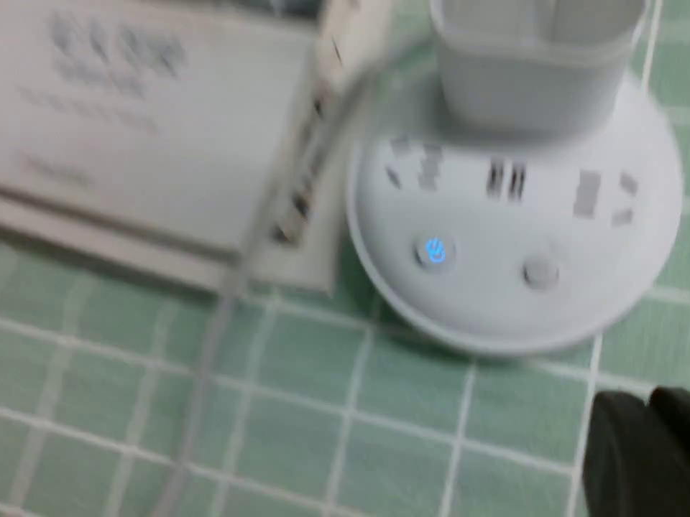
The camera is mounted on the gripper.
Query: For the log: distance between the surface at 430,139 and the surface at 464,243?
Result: About 4.8 centimetres.
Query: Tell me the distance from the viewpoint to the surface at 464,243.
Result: About 25.9 centimetres.
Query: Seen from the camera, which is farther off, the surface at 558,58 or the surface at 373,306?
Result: The surface at 373,306.
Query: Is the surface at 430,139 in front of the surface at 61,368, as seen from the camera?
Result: Yes.
